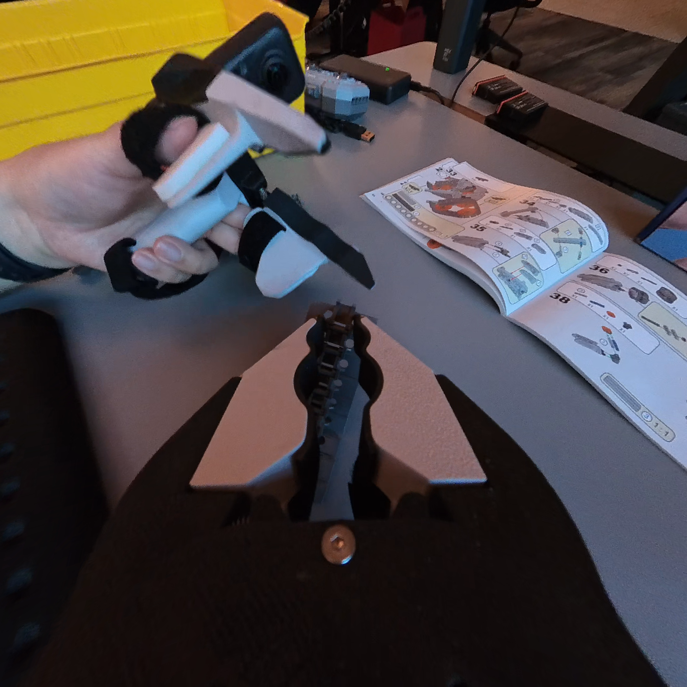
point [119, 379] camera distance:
7.5 in
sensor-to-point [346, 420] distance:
6.4 in
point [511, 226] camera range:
9.4 in
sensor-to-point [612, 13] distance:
125.7 in
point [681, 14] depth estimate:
123.2 in
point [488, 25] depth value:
85.6 in
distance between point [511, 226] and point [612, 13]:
213.9 in
